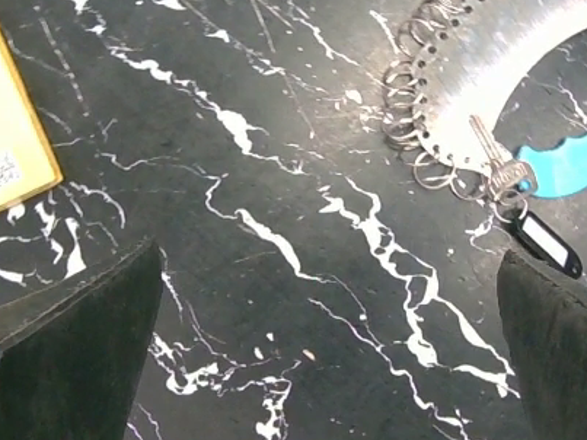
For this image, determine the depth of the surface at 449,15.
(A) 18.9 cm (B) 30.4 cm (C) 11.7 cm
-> B
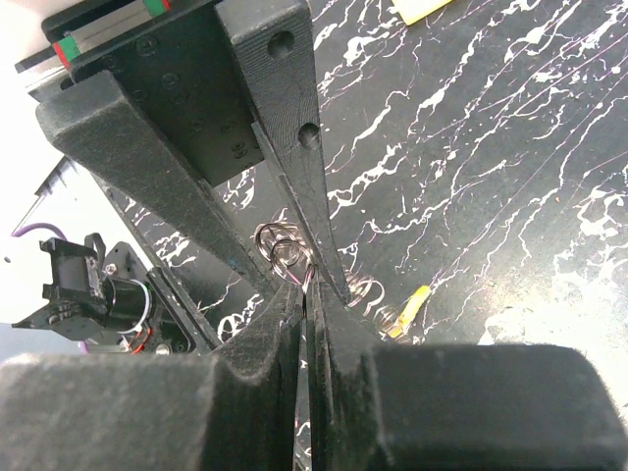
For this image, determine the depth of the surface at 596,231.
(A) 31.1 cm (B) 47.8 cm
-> A
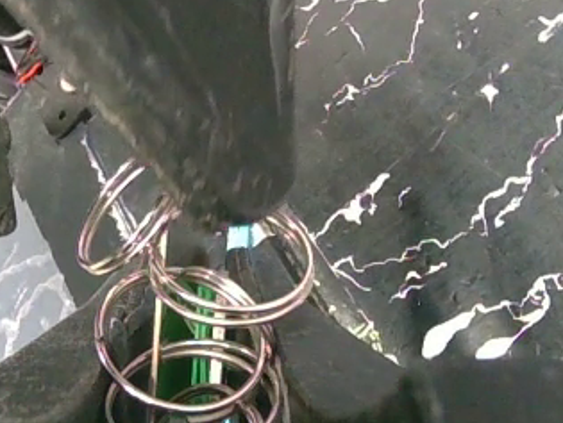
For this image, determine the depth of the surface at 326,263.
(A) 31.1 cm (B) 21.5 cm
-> A
